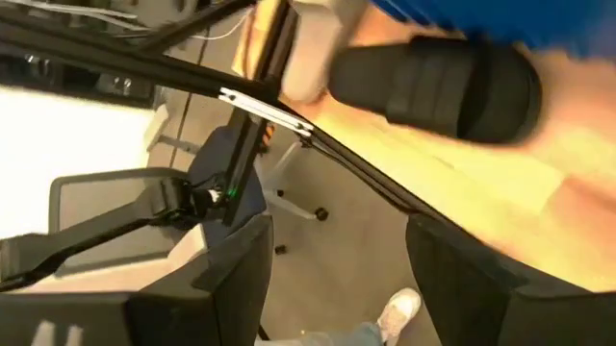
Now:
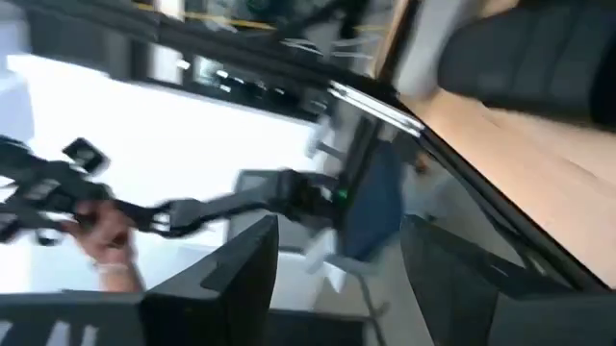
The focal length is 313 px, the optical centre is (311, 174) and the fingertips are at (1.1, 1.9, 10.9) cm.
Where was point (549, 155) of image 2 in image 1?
[422, 153]
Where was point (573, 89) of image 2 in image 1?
[447, 119]
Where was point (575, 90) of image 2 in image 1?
[449, 120]
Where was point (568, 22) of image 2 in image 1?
[442, 68]
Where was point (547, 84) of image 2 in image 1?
[432, 113]
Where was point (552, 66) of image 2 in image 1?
[435, 101]
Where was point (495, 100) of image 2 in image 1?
[397, 118]
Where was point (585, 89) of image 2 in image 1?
[455, 120]
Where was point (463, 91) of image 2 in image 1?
[359, 105]
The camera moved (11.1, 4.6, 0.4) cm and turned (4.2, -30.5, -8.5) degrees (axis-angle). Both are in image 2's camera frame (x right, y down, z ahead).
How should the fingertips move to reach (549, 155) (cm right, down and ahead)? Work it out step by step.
Same point in image 1: (422, 153)
Lens distortion: small
Corrected for the turn = (422, 153) rotated by (-4.2, 30.5, 8.5) degrees = (685, 213)
Disparity in x = 685 - 549 = 136 px
Pixels from centre = 685 - 311 = 374 px
Depth = (focal length * move right - pixels from centre * move ahead) / disparity = (313 * 11.1 - 374 * 0.4) / 136 = (3474.3 - 149.6) / 136 = 3324.7 / 136 = 24.4 cm
Right of the camera: about 18.8 cm
Down from the camera: about -1.5 cm
From the fingertips = (right, down, depth) - fingertips = (18.8, -1.5, 24.4) - (1.1, 1.9, 10.9) = (17.7, -3.4, 13.5) cm
Between the fingers? no
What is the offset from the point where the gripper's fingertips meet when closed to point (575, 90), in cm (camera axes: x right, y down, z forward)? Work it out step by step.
Same point in image 1: (449, 120)
Lens distortion: small
Corrected for the turn = (449, 120) rotated by (-4.2, 30.5, 8.5) degrees = (753, 170)
Disparity in x = 753 - 575 = 178 px
Pixels from centre = 753 - 311 = 442 px
Depth = (focal length * move right - pixels from centre * move ahead) / disparity = (313 * 11.1 - 442 * 0.4) / 178 = (3474.3 - 176.8) / 178 = 3297.5 / 178 = 18.5 cm
Right of the camera: about 15.8 cm
Down from the camera: about -5.0 cm
From the fingertips = (right, down, depth) - fingertips = (15.8, -5.0, 18.5) - (1.1, 1.9, 10.9) = (14.7, -6.9, 7.6) cm
Between the fingers? no
